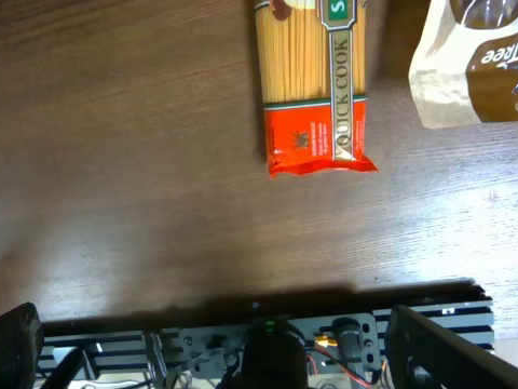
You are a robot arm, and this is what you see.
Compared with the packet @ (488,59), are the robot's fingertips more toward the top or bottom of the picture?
Bottom.
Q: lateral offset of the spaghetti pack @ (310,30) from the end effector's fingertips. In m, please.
0.070 m to the right.
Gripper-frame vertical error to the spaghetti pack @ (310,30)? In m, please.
0.074 m up.
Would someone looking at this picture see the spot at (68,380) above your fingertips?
No.
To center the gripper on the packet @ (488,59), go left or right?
Right.
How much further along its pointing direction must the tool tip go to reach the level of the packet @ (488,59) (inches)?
7.8 in.
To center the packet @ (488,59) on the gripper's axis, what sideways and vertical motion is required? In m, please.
0.197 m to the right, then 0.055 m up.
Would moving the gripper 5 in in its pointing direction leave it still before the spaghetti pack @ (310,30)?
Yes.
